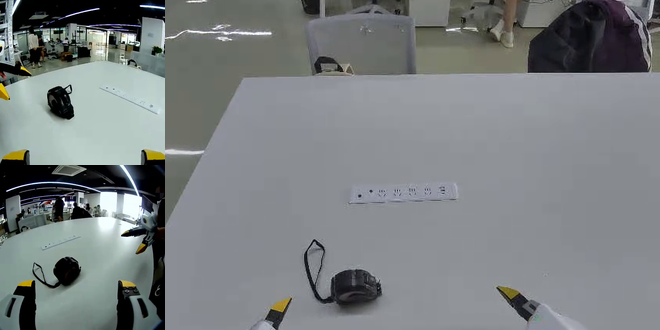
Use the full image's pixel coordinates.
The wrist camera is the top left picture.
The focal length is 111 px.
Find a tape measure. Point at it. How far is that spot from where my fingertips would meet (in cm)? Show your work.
Where the fingertips would meet: at (89, 149), depth ≈ 12.5 cm
Tape measure: at (60, 101), depth ≈ 31.8 cm
Ahead = object depth − fingertip depth = 31.8 − 12.5 = 19.3 cm
Right of the fingertips ≈ -7.8 cm
Down from the fingertips ≈ -5.4 cm
Distance = √(ahead² + right² + down²) = √(19.3² + (-7.8)² + (-5.4)²) = 21.5 cm
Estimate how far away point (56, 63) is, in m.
4.240
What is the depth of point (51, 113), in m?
0.362
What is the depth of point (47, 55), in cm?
500.3
